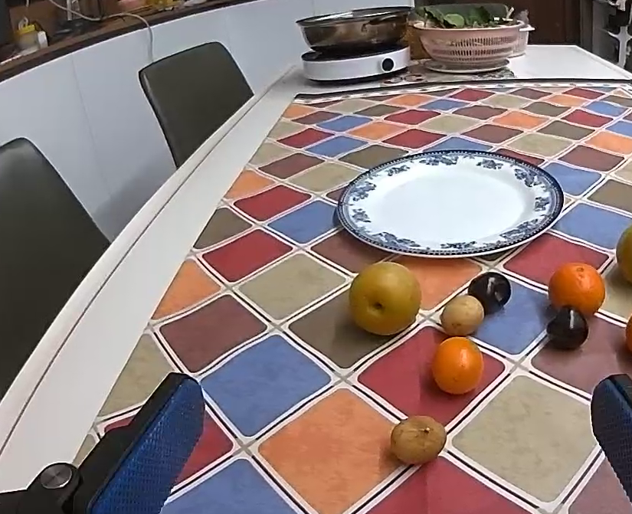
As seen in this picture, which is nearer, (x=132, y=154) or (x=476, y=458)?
(x=476, y=458)

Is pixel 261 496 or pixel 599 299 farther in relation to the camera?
pixel 599 299

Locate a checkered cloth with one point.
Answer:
(556, 152)

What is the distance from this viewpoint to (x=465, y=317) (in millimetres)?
288

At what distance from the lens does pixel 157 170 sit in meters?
1.498

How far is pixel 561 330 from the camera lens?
0.858 feet

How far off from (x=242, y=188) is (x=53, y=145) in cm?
74.3

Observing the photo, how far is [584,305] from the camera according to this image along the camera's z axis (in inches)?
10.67

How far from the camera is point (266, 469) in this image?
0.804ft

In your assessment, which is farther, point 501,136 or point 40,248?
point 40,248

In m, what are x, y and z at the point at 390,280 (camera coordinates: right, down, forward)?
(0.047, 0.015, 0.297)

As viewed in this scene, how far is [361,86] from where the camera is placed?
0.952 metres

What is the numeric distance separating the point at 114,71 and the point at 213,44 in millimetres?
343

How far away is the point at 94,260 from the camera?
877 mm

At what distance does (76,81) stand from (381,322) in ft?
3.826

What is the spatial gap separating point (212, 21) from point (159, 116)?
1.181 metres

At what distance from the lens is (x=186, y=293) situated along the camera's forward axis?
406 mm

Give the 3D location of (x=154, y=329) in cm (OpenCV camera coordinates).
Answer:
(-13.4, 5.9, 37.0)

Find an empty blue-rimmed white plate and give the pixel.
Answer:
(448, 203)

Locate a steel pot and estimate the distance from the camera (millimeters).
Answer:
[355,46], 944 millimeters
